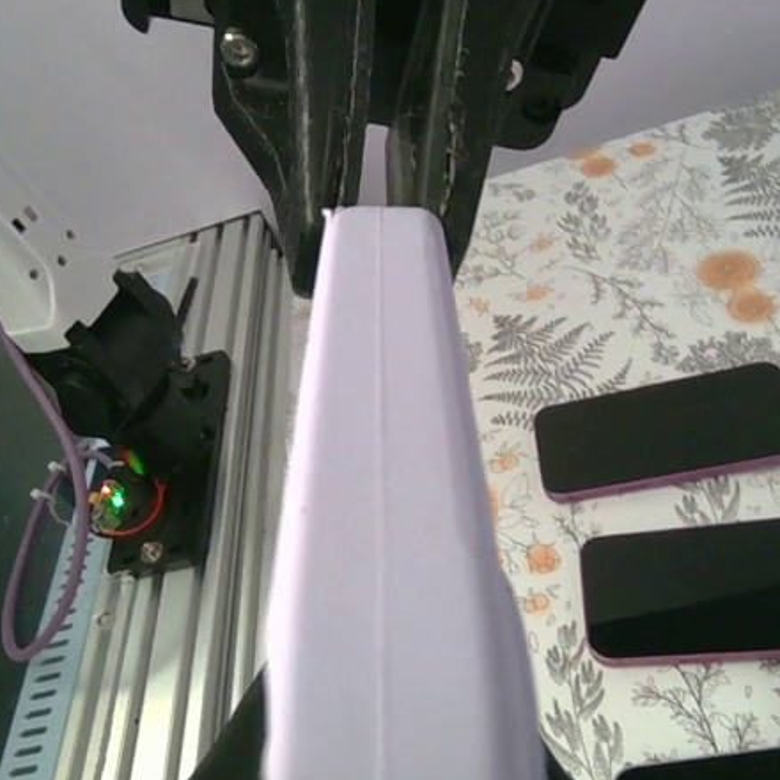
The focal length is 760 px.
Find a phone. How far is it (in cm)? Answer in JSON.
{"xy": [775, 587], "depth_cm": 36.3}
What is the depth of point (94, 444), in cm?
60.2
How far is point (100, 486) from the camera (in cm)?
54.2
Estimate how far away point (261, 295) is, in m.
0.681
